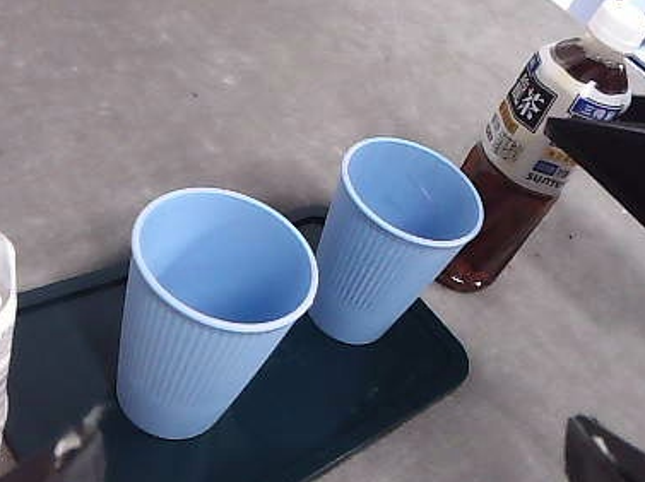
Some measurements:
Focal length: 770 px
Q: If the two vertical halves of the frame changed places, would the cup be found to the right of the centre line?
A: Yes.
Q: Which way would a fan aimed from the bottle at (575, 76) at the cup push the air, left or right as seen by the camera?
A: Left.
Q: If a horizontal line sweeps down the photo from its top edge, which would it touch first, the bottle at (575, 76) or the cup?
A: The bottle.
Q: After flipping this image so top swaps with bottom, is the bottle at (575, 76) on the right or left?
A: Right.
